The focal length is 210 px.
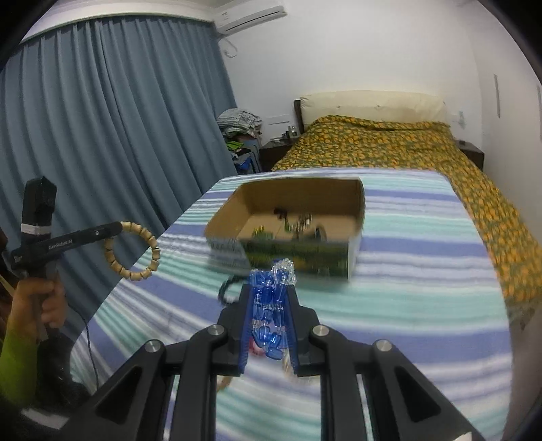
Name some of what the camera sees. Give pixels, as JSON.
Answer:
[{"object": "blue crystal bracelet", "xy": [267, 305]}]

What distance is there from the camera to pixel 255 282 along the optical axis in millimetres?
126

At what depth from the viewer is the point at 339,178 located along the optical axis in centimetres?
41.1

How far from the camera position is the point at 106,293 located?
1076 mm

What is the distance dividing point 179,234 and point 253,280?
52.0 centimetres

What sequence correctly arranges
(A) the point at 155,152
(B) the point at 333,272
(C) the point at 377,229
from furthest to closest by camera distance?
1. (A) the point at 155,152
2. (C) the point at 377,229
3. (B) the point at 333,272

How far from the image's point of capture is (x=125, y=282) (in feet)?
1.522

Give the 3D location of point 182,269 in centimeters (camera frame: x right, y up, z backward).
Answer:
(-19.6, -8.2, -44.9)

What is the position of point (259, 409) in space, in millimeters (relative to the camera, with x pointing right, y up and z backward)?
(-9, -220, -192)

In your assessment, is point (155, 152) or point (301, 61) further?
point (301, 61)

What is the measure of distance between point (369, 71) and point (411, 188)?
1.988 metres

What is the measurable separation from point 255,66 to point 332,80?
93.1 centimetres

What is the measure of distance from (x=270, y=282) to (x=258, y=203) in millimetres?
426

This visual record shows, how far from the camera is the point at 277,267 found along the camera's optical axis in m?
0.137

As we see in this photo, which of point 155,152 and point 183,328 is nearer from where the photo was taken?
point 183,328

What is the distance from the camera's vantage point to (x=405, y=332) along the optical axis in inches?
8.51

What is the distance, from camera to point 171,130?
1.478 metres

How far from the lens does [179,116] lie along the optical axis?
4.892 feet
